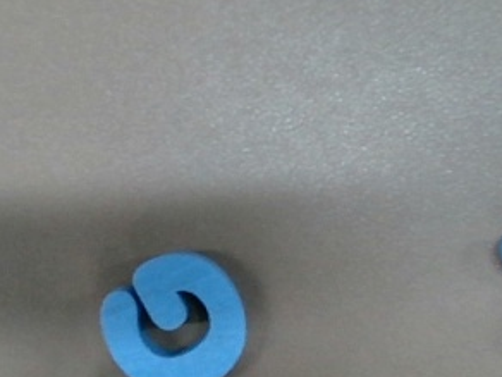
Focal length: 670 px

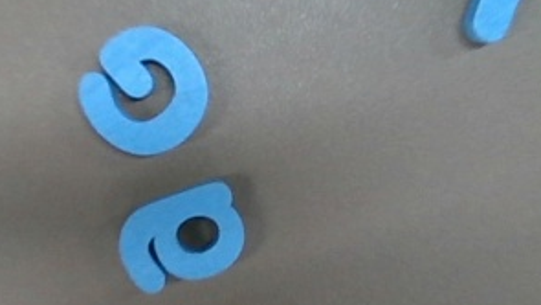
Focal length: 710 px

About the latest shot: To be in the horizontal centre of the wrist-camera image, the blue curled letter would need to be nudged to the right.
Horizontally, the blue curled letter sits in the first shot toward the left.
